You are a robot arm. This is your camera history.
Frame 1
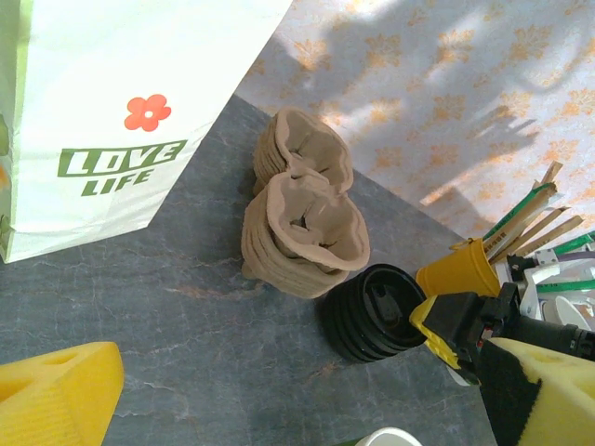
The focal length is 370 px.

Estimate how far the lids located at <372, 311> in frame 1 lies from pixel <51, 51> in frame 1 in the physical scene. 0.324 m
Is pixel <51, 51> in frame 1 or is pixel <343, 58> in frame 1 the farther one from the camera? Pixel <343, 58> in frame 1
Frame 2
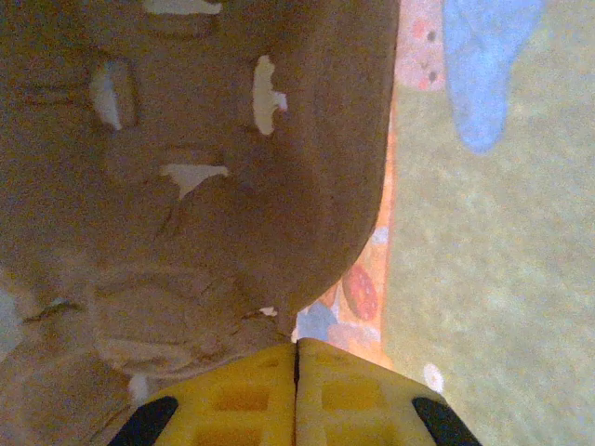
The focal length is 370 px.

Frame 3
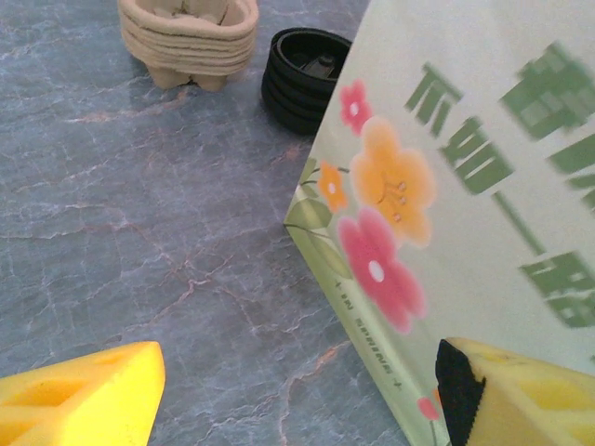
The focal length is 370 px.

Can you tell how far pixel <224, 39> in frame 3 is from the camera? 0.277 m
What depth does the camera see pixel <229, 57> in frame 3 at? 0.288 m
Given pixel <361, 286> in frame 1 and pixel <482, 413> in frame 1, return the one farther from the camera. Pixel <482, 413> in frame 1
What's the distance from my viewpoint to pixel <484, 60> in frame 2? 0.128 m
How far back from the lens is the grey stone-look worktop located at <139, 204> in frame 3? 0.271 m
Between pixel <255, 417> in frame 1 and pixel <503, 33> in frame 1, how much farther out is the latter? 0.154 m
